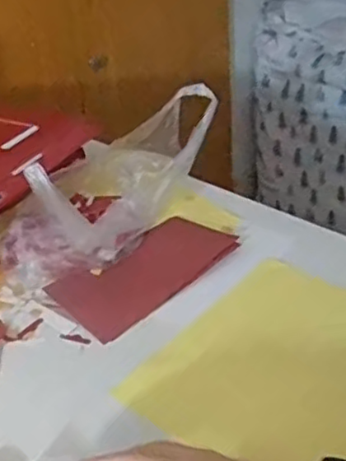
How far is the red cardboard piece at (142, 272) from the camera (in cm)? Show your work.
Edge pixels: (73, 320), (232, 235)
Real size: about 17.4 cm
Apparent size = sqrt((232 - 73)^2 + (320 - 235)^2) = 180 px
Focal length: about 650 px
Depth = focal length * real size / apparent size = 650 * 17.4 / 180 = 62.8 cm
